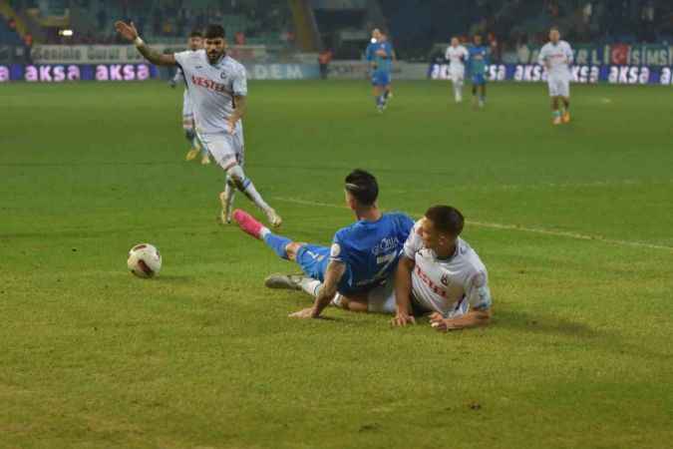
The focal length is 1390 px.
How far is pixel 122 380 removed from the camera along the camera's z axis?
8.43m

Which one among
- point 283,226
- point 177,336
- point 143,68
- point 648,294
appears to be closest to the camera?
point 177,336

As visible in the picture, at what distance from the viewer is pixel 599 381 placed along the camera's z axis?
851cm

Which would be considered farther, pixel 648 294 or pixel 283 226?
pixel 283 226

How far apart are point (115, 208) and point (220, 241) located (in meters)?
3.70

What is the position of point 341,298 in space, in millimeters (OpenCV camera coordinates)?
(39, 588, 11023)

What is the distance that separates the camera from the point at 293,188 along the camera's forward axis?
832 inches

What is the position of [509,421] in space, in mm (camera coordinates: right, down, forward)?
(940, 1068, 7551)

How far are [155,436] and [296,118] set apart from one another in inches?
1232

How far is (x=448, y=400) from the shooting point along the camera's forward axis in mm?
8008

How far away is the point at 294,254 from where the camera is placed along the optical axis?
11.7m

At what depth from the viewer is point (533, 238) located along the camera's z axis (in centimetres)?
1519

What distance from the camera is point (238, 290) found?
11.8 metres

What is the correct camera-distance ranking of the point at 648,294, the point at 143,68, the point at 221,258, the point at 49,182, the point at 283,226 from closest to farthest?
the point at 648,294
the point at 221,258
the point at 283,226
the point at 49,182
the point at 143,68

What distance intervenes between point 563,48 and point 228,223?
2306 centimetres

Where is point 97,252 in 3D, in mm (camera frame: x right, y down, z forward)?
(-2421, 288, 14094)

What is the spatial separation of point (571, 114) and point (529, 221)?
23827 millimetres

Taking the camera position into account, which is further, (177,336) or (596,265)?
(596,265)

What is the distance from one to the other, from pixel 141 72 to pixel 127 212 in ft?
186

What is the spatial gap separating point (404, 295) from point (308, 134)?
22264 mm

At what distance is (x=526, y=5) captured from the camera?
7731cm

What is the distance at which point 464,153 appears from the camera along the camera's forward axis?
2727cm
